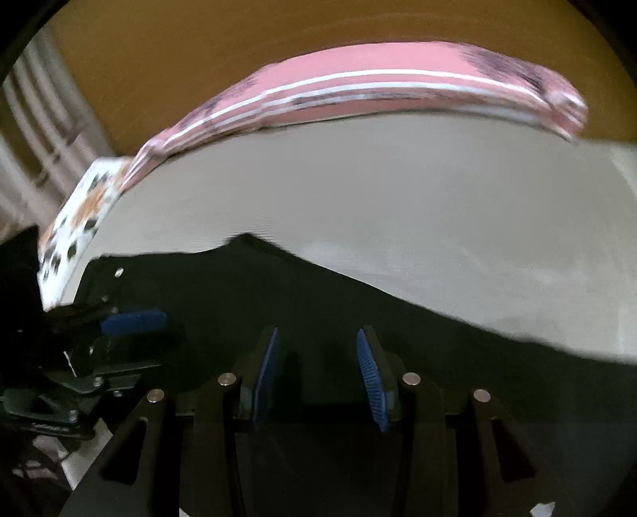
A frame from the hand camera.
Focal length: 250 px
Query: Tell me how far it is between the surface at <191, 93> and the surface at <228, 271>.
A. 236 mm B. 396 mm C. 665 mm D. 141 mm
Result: C
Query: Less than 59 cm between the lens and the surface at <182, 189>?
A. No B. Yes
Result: B
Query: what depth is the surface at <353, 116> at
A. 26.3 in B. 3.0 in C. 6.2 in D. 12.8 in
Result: D
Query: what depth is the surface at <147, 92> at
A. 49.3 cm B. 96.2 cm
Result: A
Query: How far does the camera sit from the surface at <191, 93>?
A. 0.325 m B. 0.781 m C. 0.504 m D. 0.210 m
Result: C
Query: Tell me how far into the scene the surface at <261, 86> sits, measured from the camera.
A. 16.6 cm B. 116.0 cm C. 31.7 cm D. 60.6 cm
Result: C
